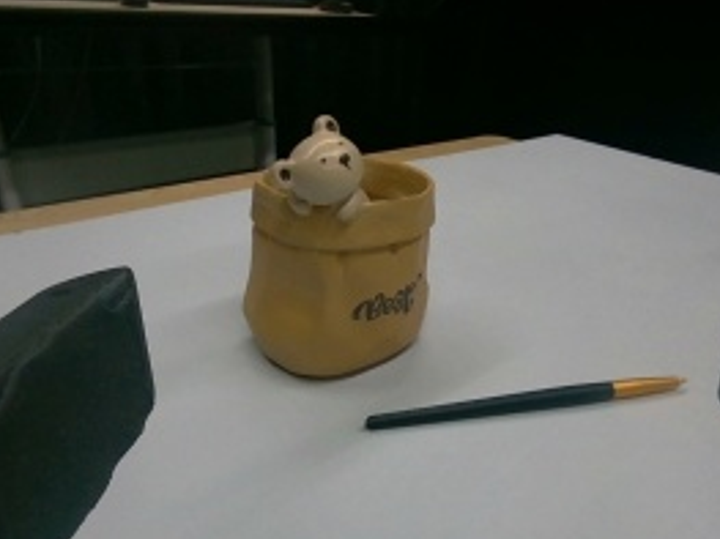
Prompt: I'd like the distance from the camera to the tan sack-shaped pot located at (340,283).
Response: 23.7 centimeters

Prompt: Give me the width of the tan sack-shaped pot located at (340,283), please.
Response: 7.4 centimeters

